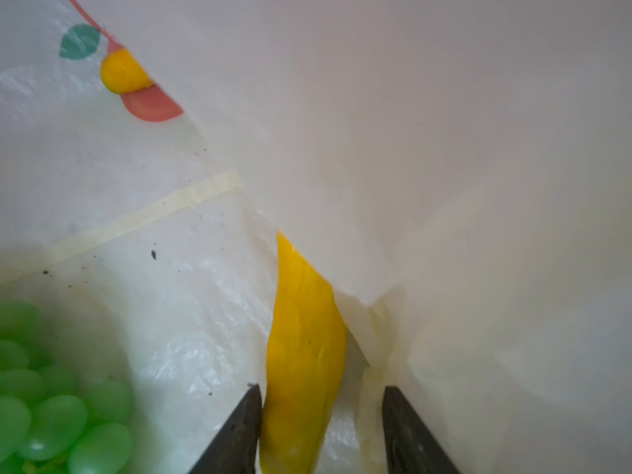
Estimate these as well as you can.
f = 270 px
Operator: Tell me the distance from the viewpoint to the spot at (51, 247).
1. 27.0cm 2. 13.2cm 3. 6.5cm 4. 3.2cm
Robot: 2. 13.2cm
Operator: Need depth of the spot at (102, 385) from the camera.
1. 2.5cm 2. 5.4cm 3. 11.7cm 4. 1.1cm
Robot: 3. 11.7cm
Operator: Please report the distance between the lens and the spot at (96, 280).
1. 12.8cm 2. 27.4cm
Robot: 1. 12.8cm
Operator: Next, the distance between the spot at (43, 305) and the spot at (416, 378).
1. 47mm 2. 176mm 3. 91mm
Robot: 2. 176mm
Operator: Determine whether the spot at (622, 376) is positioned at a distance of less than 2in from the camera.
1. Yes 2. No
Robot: 2. No
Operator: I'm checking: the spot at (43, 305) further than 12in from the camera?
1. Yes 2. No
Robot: 2. No
